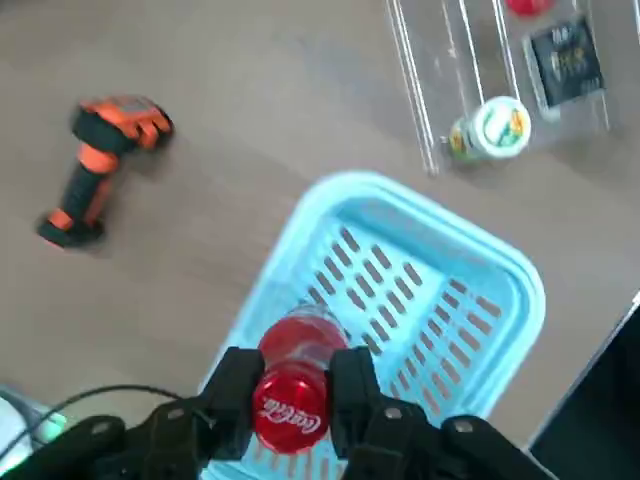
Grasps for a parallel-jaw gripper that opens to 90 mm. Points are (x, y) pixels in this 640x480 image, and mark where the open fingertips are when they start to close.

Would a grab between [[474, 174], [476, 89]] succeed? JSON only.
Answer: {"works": true}

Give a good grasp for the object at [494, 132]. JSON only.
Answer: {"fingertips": [[479, 95], [501, 167]]}

